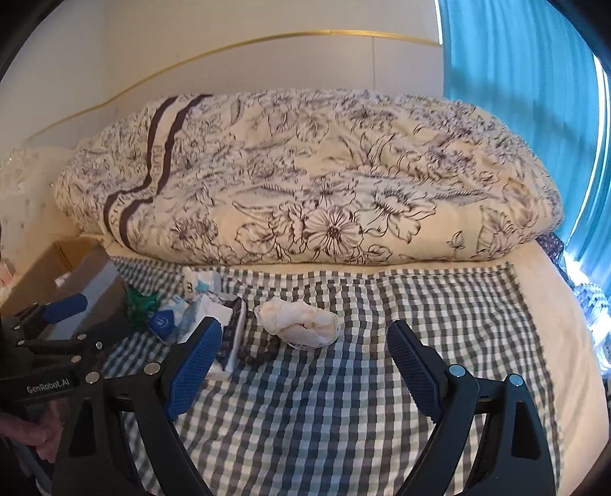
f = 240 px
Give the 3D distance separating pixel (x=426, y=166) and pixel (x=489, y=264). Round it. Reply in plain English. Answer: About 22cm apart.
Work out how far pixel (x=206, y=242) is from pixel (x=358, y=318). Round it. Reply in plain English. Answer: Close to 27cm.
pixel (x=426, y=166) further than 27cm from cam
Answer yes or no. Answer: yes
what depth is pixel (x=346, y=306) at
Round it. Reply in plain English. Answer: I'd estimate 29cm.
What is the direct line distance between pixel (x=346, y=306) and pixel (x=198, y=316)? Round it. Reply in plain English. Answer: Around 18cm, point to point.
Pixel (x=206, y=242) — depth? Round it. Reply in plain English. Answer: 38cm, roughly.
If I'm looking through this camera, how far away is pixel (x=489, y=264)? Round it. Reply in plain English. Answer: It's about 31cm away.
